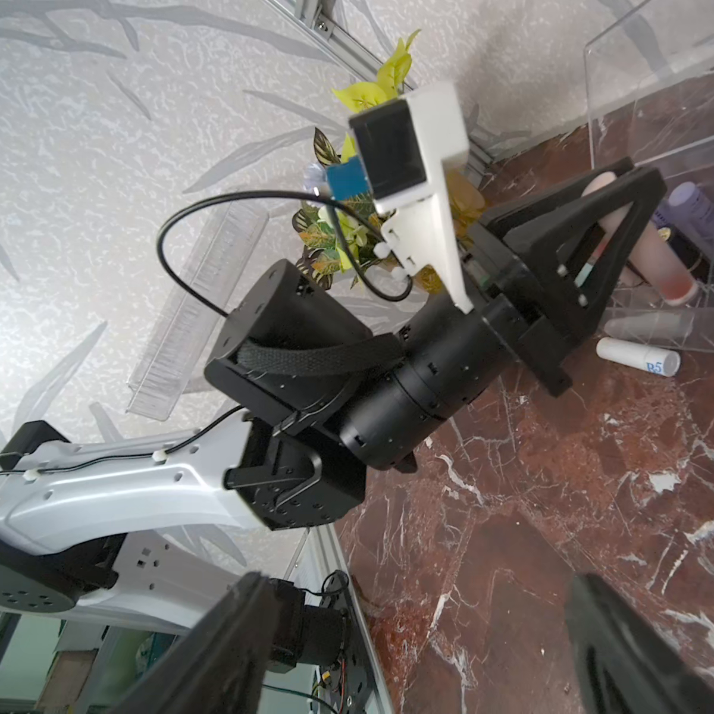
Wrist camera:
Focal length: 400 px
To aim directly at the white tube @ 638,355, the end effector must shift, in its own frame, down.
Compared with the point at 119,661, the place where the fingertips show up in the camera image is higher.
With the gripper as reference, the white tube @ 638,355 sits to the right.
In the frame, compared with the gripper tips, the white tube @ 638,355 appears higher.
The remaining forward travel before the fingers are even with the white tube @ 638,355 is 9.1 in.
